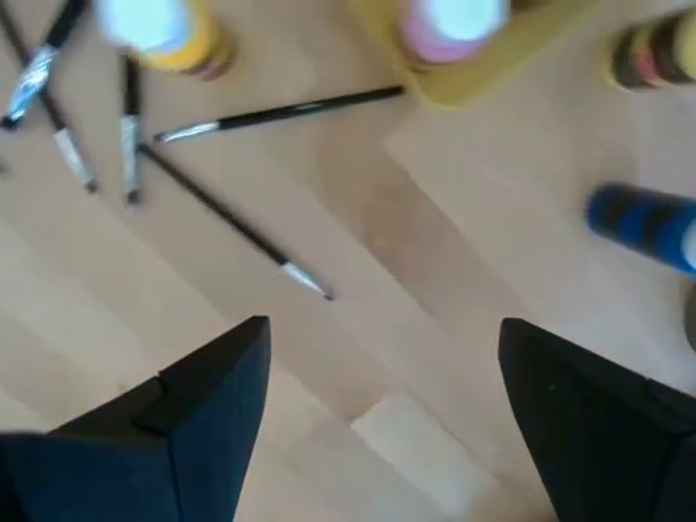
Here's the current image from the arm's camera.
How far is the yellow small bottle seen at x=167, y=34 from the fingertips, broken down into sideways, up-down and forward-back?
It needs 7.1 centimetres to the left, 7.1 centimetres up and 7.9 centimetres forward.

